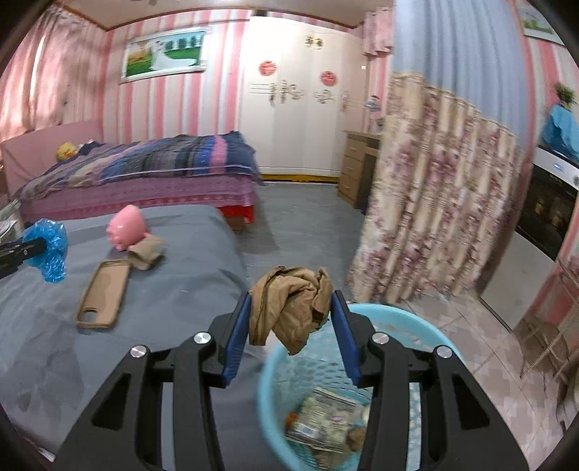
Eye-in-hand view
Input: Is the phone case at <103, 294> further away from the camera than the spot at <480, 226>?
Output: no
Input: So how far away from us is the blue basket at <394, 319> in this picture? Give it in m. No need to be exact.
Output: 0.28 meters
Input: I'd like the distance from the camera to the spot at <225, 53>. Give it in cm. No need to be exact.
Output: 220 centimeters
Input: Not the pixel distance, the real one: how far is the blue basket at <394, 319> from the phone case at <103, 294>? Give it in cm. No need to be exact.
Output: 44 centimeters
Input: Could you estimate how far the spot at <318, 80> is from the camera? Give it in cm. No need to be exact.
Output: 221 centimeters
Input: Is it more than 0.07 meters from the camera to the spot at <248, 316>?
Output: yes
